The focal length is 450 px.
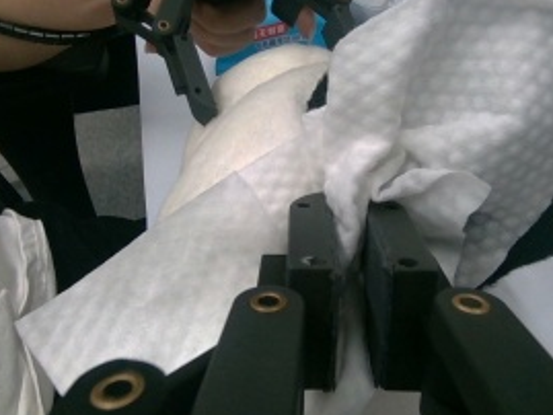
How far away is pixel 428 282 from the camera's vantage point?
74mm

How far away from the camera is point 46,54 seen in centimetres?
42.9

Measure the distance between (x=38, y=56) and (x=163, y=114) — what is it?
129 millimetres

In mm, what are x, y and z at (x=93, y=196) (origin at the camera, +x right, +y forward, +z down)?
(-577, 1441, -37)

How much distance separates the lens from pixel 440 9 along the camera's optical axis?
8.9 cm

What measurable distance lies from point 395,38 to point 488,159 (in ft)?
0.111

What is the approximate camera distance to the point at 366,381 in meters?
0.088

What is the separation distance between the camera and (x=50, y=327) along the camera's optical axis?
0.116m

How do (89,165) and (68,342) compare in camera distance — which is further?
(89,165)

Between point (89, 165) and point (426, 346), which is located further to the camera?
point (89, 165)

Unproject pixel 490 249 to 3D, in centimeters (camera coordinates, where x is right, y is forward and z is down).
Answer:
(6.1, 12.5, 1.2)

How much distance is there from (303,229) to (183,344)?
0.128 ft

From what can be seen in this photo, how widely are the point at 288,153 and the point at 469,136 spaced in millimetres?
48

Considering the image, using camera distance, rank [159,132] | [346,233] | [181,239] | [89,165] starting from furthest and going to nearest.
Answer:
1. [89,165]
2. [159,132]
3. [181,239]
4. [346,233]

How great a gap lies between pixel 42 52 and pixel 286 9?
0.935 feet

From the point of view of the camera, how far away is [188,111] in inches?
16.60

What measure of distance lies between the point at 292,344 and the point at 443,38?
0.233 feet

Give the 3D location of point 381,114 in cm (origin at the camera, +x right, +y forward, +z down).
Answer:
(2.3, 9.8, -2.1)

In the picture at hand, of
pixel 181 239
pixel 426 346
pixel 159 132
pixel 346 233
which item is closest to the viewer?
pixel 426 346

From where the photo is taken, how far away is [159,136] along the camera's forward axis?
402 millimetres

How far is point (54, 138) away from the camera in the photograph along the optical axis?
52.2 cm

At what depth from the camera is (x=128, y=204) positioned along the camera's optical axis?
4.548 ft

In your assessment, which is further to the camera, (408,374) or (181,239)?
(181,239)
